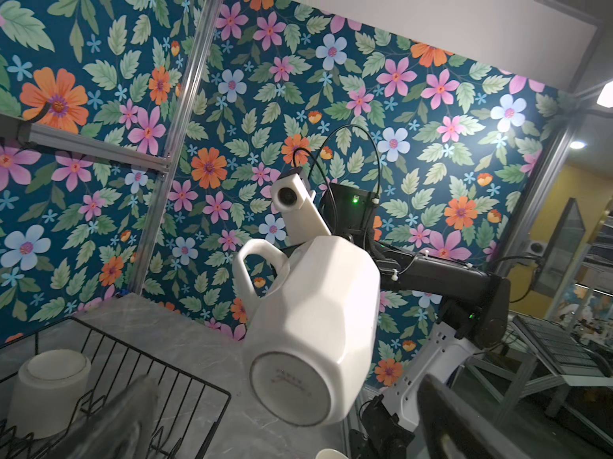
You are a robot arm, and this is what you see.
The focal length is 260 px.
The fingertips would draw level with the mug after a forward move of 4 centimeters.
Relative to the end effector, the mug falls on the right.
